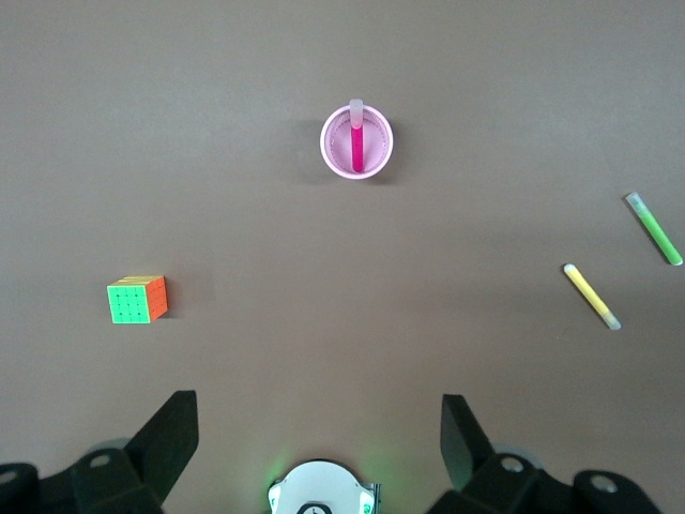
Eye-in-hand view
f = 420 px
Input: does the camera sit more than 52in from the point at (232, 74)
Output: Nope
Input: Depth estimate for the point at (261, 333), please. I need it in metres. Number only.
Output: 0.679
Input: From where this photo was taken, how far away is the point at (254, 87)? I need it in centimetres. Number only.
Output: 59.4
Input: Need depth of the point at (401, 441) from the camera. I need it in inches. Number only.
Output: 28.0
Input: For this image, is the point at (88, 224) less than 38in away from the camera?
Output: Yep
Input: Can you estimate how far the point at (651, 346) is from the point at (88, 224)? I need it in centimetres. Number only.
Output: 91.1
